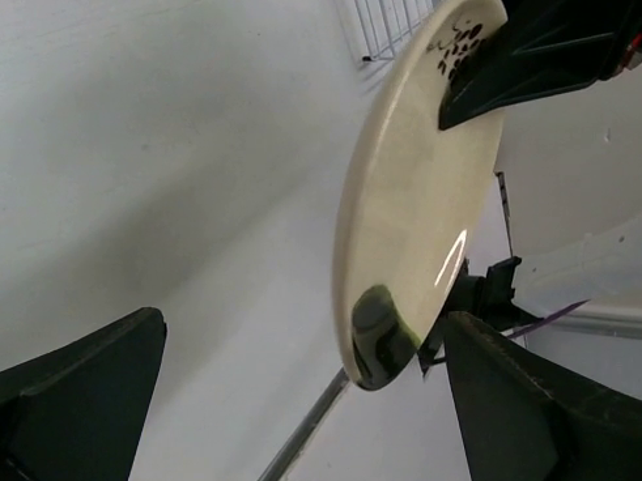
> Is the cream plate at (417, 177) beyond where the jaws end up after a 20 centimeters advance along their pointing direction?
No
> Is the cream plate at (417, 177) left or right of the gripper, and by how much (centimeters)?
4.5 right
